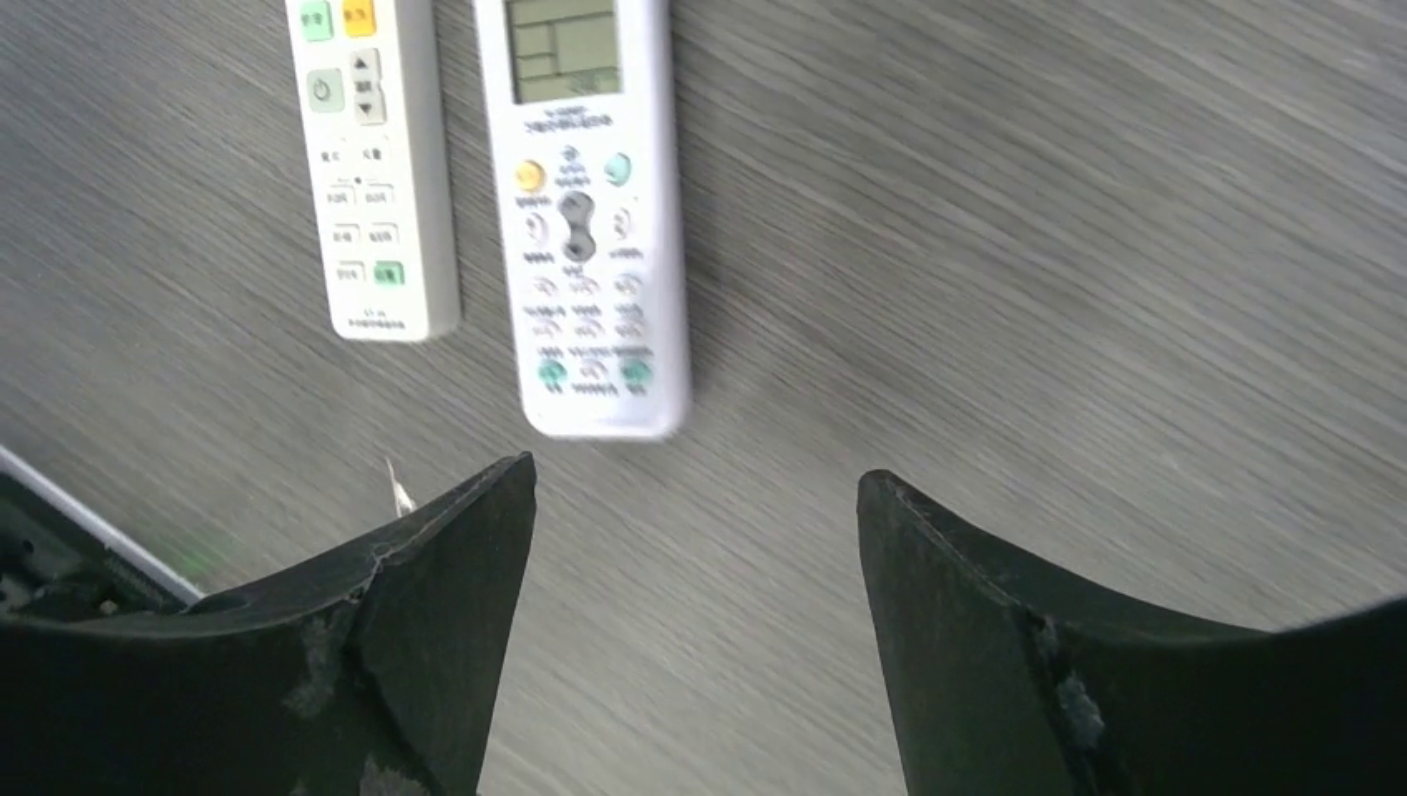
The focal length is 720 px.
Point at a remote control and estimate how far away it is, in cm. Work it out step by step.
Location: (578, 87)
Opposite edges: (501, 223), (679, 213)
Size in the image = sqrt((679 - 501)^2 + (223 - 213)^2) = 178 px
True size: about 4.9 cm
Depth = focal length * true size / size in the image = 720 * 4.9 / 178 = 19.8 cm
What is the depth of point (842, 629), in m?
0.22
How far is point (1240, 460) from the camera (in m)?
0.18
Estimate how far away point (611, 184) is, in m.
0.18
